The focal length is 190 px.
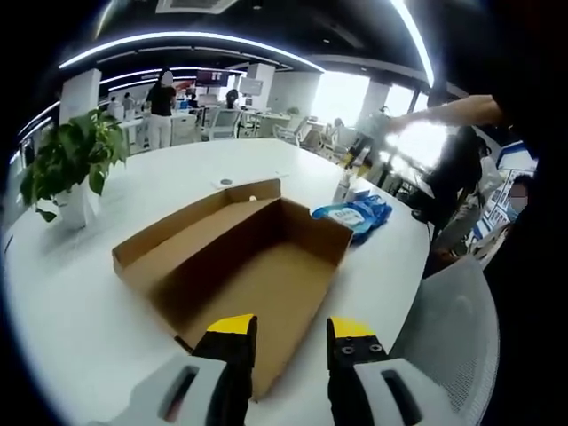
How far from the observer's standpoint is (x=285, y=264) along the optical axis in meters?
0.338

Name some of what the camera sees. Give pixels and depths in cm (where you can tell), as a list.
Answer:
- brown cardboard shoe box [257, 266]: 31.9 cm
- potted plant [69, 160]
- grey chair [448, 328]

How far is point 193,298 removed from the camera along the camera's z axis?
23.3 centimetres

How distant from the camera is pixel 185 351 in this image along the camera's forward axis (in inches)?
6.95

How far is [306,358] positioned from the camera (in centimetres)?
21.1

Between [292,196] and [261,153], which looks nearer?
[292,196]

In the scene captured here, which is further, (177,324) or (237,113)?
(237,113)

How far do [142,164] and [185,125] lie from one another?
2252 millimetres

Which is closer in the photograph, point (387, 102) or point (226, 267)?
point (226, 267)

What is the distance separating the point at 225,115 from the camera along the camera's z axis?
2025 millimetres

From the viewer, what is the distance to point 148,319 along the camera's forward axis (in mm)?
188

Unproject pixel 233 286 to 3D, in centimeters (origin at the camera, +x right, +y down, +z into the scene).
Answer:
(-9.2, 8.7, 27.6)

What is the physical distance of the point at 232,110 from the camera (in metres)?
1.993

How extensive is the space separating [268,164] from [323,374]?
73.8 centimetres

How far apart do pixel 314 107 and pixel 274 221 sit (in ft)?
16.039

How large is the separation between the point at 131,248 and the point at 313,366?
34.6 centimetres

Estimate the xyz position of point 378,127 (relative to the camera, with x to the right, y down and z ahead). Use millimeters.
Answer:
(199, -240, 350)

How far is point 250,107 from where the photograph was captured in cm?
298.8
